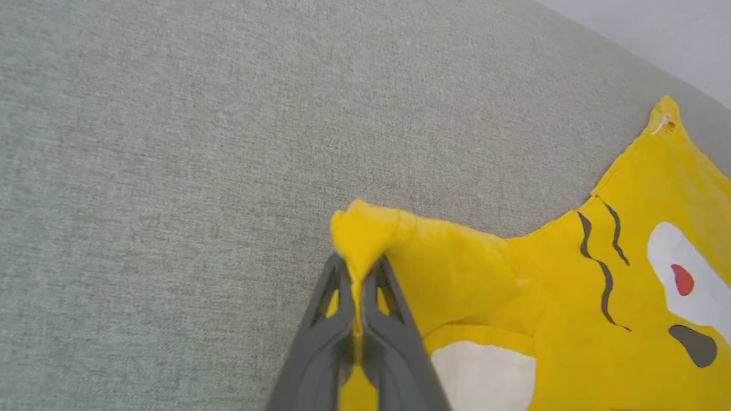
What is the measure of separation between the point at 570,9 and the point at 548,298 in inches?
20.09

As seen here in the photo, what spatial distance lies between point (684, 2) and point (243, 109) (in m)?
0.654

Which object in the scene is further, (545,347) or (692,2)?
(692,2)

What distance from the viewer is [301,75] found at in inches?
8.12

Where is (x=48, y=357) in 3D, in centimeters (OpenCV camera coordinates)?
(-10.0, 4.8, 12.9)

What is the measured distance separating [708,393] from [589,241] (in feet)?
0.356

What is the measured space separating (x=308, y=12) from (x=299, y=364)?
0.210 metres

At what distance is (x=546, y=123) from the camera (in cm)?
28.3

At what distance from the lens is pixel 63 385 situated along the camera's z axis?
0.420 feet

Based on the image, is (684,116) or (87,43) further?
(684,116)

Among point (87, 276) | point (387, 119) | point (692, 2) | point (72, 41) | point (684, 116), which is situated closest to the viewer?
point (87, 276)

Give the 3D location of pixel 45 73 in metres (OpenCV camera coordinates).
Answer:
(-0.123, -0.051, 0.157)

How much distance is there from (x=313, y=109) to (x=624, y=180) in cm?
23.2

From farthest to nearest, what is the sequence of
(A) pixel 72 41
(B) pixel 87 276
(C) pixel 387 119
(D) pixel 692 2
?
(D) pixel 692 2 → (C) pixel 387 119 → (A) pixel 72 41 → (B) pixel 87 276

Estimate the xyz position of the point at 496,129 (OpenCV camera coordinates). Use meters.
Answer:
(0.081, -0.046, 0.255)

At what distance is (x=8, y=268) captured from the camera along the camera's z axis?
0.131 m

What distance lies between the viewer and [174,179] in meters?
0.161

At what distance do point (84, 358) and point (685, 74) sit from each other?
2.848 feet

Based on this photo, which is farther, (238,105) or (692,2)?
(692,2)

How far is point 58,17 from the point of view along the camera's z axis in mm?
168

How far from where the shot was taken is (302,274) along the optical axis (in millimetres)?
168

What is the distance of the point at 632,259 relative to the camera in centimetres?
25.4

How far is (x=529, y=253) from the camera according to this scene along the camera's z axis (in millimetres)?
219
